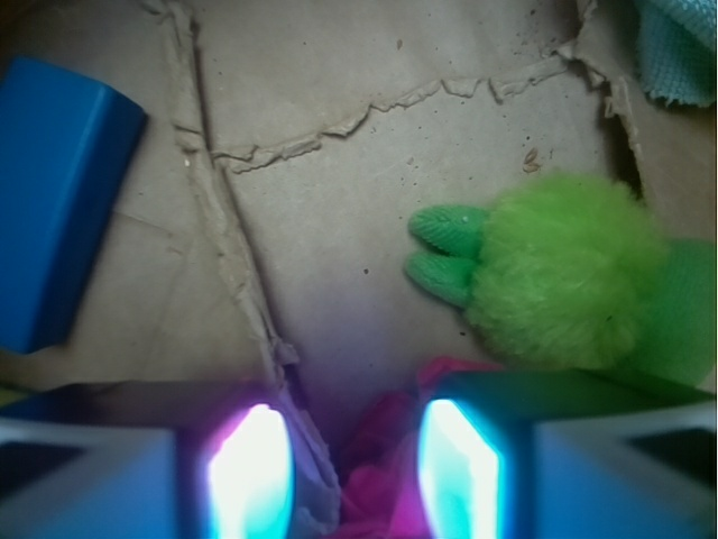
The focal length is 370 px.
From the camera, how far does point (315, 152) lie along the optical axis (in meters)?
0.099

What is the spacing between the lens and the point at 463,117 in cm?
10.0

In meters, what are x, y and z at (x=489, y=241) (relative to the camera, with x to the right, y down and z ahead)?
(0.033, -0.007, 0.082)

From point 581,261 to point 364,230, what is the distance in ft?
0.168

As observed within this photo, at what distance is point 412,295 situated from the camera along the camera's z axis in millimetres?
99

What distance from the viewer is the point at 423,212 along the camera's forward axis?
97 mm

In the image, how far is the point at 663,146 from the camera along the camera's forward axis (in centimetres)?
9.8

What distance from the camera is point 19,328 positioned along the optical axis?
0.081 meters

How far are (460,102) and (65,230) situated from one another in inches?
4.13

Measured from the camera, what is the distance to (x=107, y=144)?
83 mm

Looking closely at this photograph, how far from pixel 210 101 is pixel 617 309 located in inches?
4.26

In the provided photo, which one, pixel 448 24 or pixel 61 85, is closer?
pixel 61 85

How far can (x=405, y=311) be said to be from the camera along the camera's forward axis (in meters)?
0.099

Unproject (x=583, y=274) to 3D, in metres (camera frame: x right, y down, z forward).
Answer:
(0.048, 0.000, 0.072)

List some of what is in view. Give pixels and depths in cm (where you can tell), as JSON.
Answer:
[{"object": "green plush toy", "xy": [555, 270], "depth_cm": 7.3}, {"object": "torn brown paper", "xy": [232, 249], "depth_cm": 9.3}, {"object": "red paper", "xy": [375, 466]}]

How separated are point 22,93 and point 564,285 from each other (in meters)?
0.127

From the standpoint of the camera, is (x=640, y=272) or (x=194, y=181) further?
(x=194, y=181)
